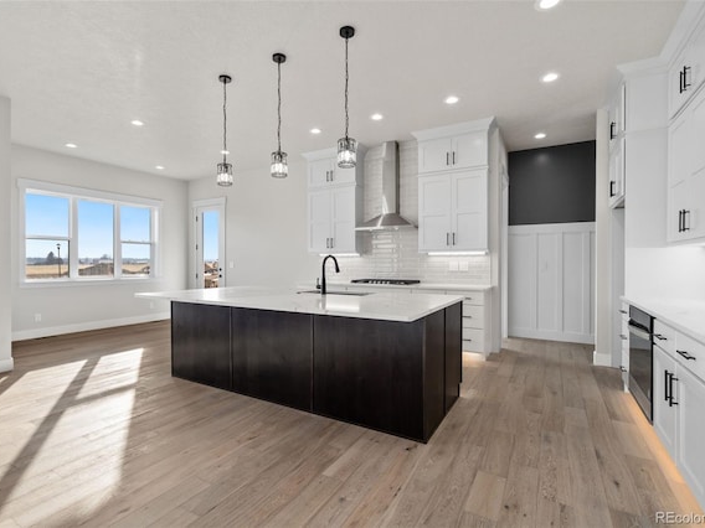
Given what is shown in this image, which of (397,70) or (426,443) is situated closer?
(426,443)

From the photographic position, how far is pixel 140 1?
2.42 meters

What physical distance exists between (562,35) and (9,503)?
4573 mm

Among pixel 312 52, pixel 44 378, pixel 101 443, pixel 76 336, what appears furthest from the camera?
pixel 76 336

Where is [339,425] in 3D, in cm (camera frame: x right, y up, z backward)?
(-10, -116, -265)

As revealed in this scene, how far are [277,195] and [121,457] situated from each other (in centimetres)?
524

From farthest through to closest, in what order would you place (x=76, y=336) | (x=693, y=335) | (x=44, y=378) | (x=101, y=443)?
(x=76, y=336), (x=44, y=378), (x=101, y=443), (x=693, y=335)

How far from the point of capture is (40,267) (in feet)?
18.6

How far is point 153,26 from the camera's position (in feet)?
8.78

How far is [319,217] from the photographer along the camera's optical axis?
19.4ft

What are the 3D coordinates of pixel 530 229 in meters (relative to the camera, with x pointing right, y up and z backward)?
(2.67, 0.51, -5.65)

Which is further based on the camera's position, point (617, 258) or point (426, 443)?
point (617, 258)

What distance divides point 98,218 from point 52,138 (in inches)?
66.8

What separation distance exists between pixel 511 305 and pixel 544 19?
4.06 metres

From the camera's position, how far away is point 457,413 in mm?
2920

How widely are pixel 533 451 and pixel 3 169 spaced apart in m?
5.55

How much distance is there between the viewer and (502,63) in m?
3.31

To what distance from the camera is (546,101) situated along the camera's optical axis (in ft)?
13.4

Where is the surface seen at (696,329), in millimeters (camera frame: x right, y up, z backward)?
(1661, -315, -1849)

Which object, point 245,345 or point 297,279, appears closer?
point 245,345

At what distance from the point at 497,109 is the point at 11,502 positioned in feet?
16.8

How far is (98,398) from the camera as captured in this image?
10.2 ft

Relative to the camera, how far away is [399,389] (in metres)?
2.46
